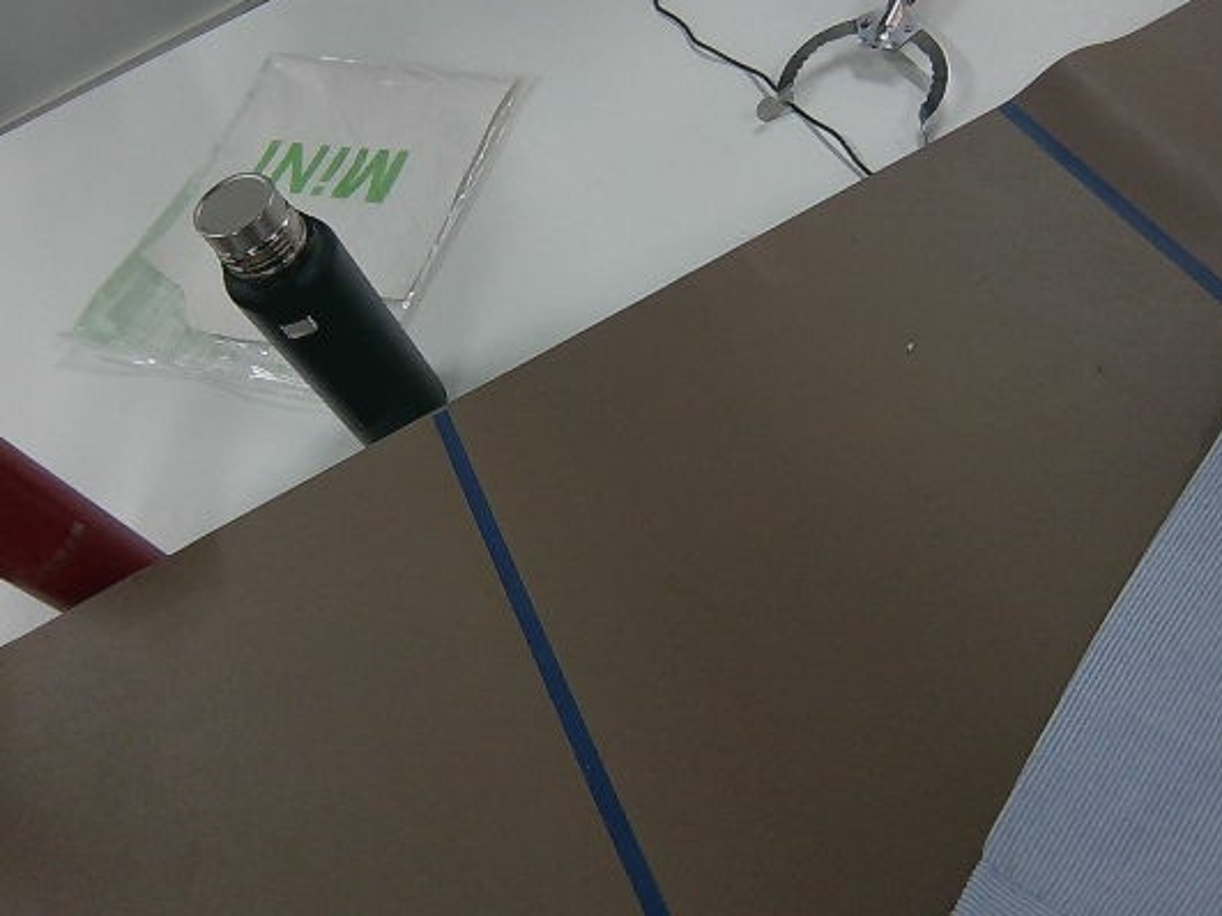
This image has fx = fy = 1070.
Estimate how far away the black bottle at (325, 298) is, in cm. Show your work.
Actual span: about 6.8 cm
Endpoints: (268, 342), (362, 271)
Span in pixels = sqrt((362 - 268)^2 + (342 - 271)^2) = 118 px
Distance = focal length * actual span / span in pixels = 1070 * 6.8 / 118 = 61.7 cm
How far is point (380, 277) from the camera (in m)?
0.861
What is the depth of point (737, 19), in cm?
94.4
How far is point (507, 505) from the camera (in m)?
0.593
